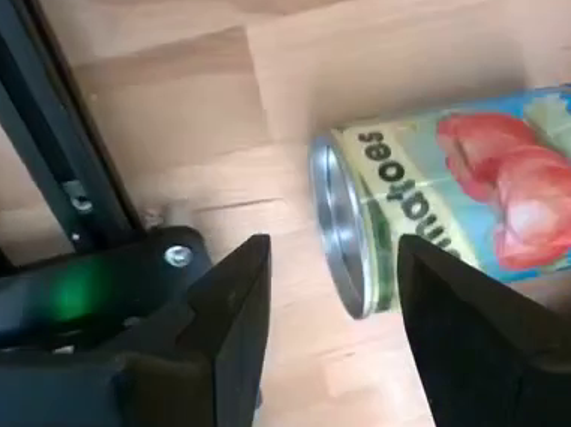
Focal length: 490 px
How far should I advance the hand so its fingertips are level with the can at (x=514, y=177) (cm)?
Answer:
3.7
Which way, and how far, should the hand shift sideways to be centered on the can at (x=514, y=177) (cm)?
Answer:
5.7 right
